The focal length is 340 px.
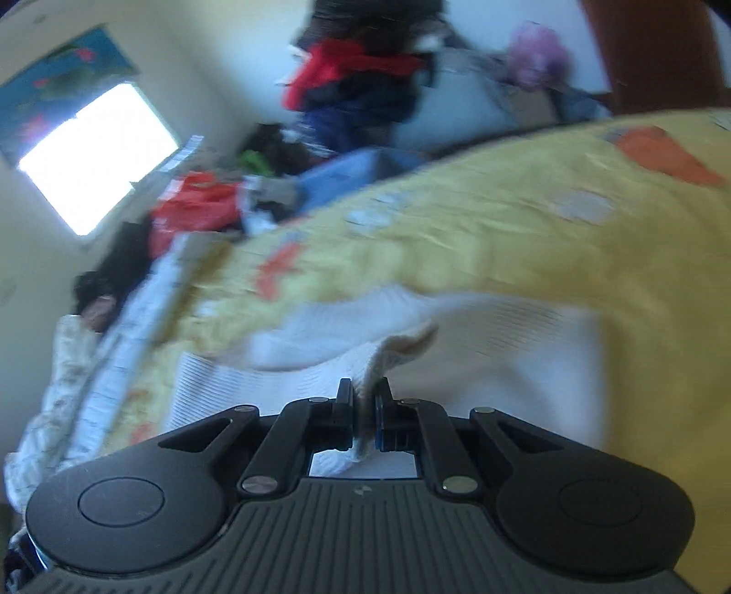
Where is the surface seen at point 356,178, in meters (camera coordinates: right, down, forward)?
(-0.006, -0.261, 0.672)

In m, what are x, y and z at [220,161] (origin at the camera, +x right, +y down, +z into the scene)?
(-0.932, -0.963, 2.013)

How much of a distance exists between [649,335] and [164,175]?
7.929 feet

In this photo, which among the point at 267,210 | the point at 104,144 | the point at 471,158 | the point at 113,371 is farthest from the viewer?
the point at 104,144

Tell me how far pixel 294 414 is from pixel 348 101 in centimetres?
148.5

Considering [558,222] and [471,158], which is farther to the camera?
[471,158]

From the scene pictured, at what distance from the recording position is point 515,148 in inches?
16.47

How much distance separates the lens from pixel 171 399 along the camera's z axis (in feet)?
1.514

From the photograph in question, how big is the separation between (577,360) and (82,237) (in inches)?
94.48

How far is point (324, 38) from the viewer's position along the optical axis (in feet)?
3.812

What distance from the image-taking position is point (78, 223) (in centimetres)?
157.5

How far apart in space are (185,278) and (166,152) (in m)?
2.007

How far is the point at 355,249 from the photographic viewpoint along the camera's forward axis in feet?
1.474

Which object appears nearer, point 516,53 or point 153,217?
point 153,217

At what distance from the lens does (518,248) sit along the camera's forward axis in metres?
0.295

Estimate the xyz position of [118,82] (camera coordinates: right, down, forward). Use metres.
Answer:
(-1.769, -1.639, 1.612)

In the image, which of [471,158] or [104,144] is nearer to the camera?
[471,158]

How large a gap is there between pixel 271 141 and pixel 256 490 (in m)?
2.565

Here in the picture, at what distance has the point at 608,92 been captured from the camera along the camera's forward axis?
1221mm

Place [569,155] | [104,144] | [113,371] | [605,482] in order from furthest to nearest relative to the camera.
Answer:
1. [104,144]
2. [113,371]
3. [569,155]
4. [605,482]

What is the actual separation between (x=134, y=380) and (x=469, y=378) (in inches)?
23.95

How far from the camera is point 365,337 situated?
0.325 metres

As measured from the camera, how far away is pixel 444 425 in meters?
0.080
